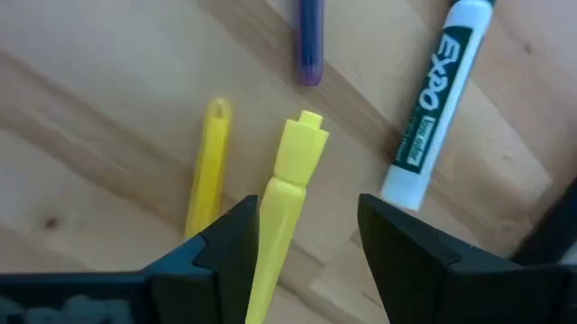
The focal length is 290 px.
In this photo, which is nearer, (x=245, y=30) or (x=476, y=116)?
(x=245, y=30)

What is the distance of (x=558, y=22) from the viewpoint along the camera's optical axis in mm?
153

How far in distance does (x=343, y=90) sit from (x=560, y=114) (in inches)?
5.18

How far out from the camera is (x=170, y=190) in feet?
0.42

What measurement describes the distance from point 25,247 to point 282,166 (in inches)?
4.39

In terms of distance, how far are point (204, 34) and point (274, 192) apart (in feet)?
0.23

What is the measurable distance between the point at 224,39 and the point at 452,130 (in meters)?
0.12

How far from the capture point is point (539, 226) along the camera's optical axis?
0.582 feet

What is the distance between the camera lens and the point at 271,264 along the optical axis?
0.14 m

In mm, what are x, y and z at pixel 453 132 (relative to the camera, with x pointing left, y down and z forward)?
(-88, -14, 153)

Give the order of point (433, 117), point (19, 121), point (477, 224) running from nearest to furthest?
1. point (19, 121)
2. point (433, 117)
3. point (477, 224)

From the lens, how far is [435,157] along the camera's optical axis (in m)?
0.14

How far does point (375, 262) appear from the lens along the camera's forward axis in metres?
0.09

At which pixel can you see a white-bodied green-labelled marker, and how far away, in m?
[429, 113], 0.137 m

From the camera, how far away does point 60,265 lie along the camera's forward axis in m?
0.12

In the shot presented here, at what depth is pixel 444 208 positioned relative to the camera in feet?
0.53

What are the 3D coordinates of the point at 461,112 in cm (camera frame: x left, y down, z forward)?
(-9.1, -2.4, 15.1)

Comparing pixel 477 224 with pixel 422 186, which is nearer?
pixel 422 186

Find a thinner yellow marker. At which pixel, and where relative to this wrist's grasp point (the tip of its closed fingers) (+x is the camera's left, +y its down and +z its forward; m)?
(209, 166), offset (0.043, -0.015, 0.014)
